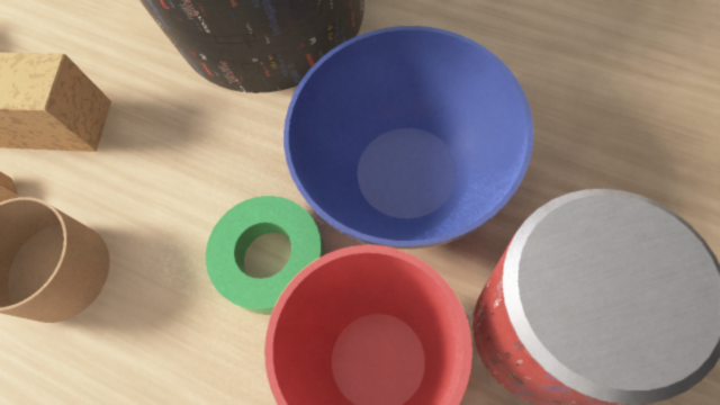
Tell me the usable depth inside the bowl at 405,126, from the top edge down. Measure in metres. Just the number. 0.05
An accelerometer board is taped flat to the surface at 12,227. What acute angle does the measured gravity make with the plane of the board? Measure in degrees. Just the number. 1
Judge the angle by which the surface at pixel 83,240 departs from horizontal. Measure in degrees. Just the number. 89
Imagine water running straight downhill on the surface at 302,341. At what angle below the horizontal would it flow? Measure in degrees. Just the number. 80
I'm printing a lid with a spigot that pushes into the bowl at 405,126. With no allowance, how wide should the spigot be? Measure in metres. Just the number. 0.12
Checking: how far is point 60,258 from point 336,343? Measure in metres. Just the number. 0.17
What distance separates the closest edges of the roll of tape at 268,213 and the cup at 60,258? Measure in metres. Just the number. 0.07
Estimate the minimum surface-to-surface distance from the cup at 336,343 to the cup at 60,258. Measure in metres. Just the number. 0.13
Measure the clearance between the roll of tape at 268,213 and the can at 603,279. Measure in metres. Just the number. 0.09
